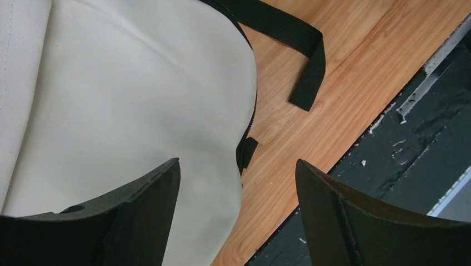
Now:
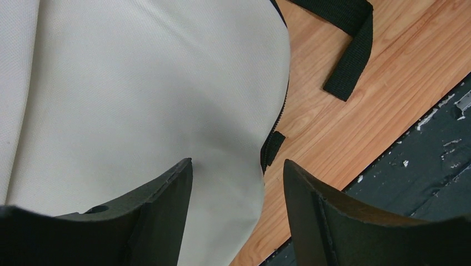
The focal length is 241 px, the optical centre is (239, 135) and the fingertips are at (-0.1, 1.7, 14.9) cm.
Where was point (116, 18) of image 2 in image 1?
[111, 44]
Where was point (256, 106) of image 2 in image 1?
[232, 113]
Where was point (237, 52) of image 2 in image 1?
[214, 69]
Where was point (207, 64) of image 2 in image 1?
[189, 79]
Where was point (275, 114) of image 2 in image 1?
[248, 119]
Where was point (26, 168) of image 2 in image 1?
[25, 176]
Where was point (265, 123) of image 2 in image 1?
[239, 128]
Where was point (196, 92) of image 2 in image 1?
[181, 103]
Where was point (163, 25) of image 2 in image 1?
[151, 49]
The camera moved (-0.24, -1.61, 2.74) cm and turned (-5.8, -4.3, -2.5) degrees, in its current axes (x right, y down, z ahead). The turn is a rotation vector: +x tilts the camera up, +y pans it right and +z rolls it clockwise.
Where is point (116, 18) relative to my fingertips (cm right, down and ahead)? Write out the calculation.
Same point in image 1: (111, 44)
Lens distortion: small
Without the rotation = (111, 44) rotated by (5.8, 4.3, 2.5) degrees = (133, 14)
Disparity in x = 133 - 116 = 17 px
Pixels from centre = 133 - 239 = -106 px
Depth = (focal length * move right - pixels from centre * move ahead) / disparity = (241 * (-0.24) - (-106) * 2.74) / 17 = (-57.84 - (-290.44)) / 17 = 232.6 / 17 = 13.7 cm
Right of the camera ≈ -7.2 cm
Down from the camera ≈ -6.7 cm
Offset = (right, down, depth) - fingertips = (-7.2, -6.7, 13.7) - (-0.1, 1.7, 14.9) = (-7.1, -8.4, -1.2) cm
If I closed now, would that point be between the fingertips? no
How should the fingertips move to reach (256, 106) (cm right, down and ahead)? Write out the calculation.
Same point in image 1: (232, 113)
Lens distortion: small
Without the rotation = (232, 113) rotated by (5.8, 4.3, 2.5) degrees = (252, 88)
Disparity in y = 88 - 106 = -18 px
Pixels from centre = 88 - 135 = -47 px
Depth = (focal length * move down - pixels from centre * move ahead) / disparity = (241 * (-1.61) - (-47) * 2.74) / (-18) = (-388.01 - (-128.78)) / (-18) = -259.23 / (-18) = 14.4 cm
Right of the camera = (x - centre x) * depth / focal length = (256 - 239) * 14.4 / 241 = 1.0 cm
Down from the camera = (y - centre y) * depth / focal length = (106 - 135) * 14.4 / 241 = -1.7 cm
Offset = (right, down, depth) - fingertips = (1.0, -1.7, 14.4) - (-0.1, 1.7, 14.9) = (1.1, -3.4, -0.5) cm
If I closed now, would that point be between the fingertips? no
